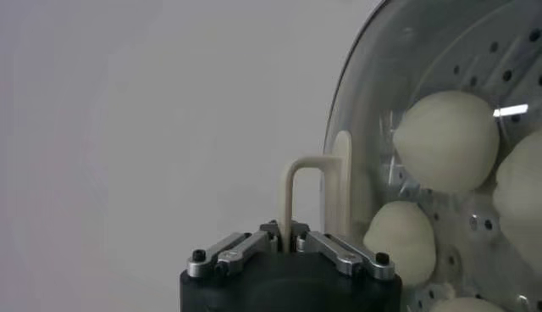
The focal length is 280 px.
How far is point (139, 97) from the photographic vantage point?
491 mm

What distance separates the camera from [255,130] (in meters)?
0.504

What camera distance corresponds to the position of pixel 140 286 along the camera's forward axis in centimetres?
50.4

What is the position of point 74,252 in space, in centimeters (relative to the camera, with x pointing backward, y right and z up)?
(-50.1, -36.1, -17.3)

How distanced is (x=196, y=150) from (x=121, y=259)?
0.242 metres

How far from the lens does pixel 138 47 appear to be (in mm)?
481

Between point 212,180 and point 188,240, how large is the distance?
0.389 ft

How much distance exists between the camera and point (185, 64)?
48.4 cm

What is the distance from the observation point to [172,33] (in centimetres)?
47.7

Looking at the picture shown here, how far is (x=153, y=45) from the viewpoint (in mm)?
479

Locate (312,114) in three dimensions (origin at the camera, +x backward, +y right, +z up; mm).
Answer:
(-505, 72, 78)

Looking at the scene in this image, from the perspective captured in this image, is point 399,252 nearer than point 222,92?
Yes

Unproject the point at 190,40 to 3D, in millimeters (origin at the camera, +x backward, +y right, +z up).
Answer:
(-481, -142, 202)

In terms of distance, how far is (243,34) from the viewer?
48.9cm

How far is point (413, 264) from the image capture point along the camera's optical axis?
0.845ft

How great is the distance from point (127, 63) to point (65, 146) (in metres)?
0.185

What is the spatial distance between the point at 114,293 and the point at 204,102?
384 mm

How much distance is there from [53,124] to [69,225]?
0.604ft

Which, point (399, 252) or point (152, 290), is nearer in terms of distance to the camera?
point (399, 252)

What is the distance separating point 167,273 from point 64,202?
0.738ft

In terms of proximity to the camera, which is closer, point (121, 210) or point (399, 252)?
point (399, 252)
